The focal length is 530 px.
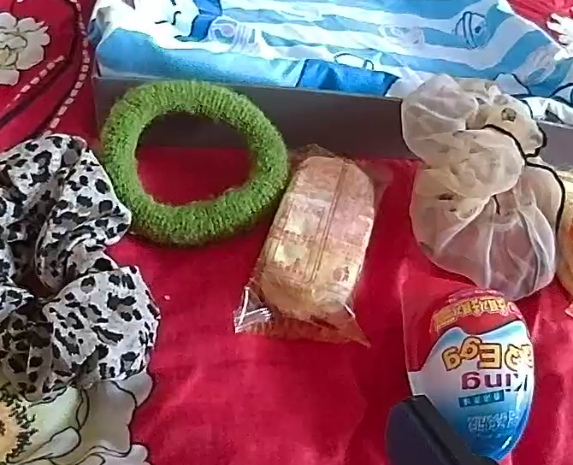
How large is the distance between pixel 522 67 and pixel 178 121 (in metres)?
0.256

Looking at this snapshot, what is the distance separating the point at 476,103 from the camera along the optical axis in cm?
23.6

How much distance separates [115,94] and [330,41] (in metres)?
0.177

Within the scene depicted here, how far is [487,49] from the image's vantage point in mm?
379

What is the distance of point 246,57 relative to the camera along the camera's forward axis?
0.772ft

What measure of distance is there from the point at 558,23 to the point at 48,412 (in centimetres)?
57.6

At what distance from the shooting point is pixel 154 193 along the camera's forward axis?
0.229 m

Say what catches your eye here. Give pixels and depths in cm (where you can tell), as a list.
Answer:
- leopard-print scrunchie (44, 260): 17.5 cm
- wrapped biscuit pack (316, 250): 20.1 cm
- green hair ring (195, 166)
- sheer beige scrunchie (478, 191): 21.4 cm

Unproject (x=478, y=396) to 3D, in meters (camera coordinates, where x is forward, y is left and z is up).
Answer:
(0.164, -0.066, -0.053)

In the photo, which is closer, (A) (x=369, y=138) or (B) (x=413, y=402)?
(B) (x=413, y=402)

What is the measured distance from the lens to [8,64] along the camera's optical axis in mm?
263

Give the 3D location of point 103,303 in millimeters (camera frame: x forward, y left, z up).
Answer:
(165, 60, -23)

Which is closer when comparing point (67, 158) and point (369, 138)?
point (67, 158)

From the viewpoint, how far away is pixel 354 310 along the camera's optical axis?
211 millimetres

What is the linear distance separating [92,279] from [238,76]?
118 mm

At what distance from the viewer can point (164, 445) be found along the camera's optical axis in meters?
0.157

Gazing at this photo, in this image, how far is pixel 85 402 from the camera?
0.168m

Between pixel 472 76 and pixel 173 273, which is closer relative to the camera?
pixel 173 273
